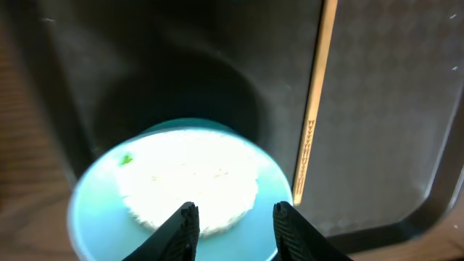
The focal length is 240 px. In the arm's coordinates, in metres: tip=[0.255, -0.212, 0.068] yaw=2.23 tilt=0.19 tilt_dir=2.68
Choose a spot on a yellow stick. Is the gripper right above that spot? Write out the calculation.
Yellow stick: at (312, 109)
Spot straight below the gripper: (215, 146)
Error right in the image: about 0.070 m
Error up in the image: about 0.020 m
Image right, in the arm's axes = (cos(yaw), sin(yaw)) = (cos(2.23), sin(2.23)) = (-0.612, 0.790)
Image up, in the arm's axes = (-sin(yaw), cos(yaw)) = (-0.790, -0.612)
Move = error right * image right + error up * image up = 0.070 * (-0.612, 0.790) + 0.020 * (-0.790, -0.612) = (-0.059, 0.043) m
New position = tip + move = (0.255, -0.212) + (-0.059, 0.043) = (0.196, -0.169) m
Length of the move = sqrt((-0.059)^2 + 0.043^2) = 0.073 m
Lined up (within 0.02 m)? 0.073 >= 0.02, so no
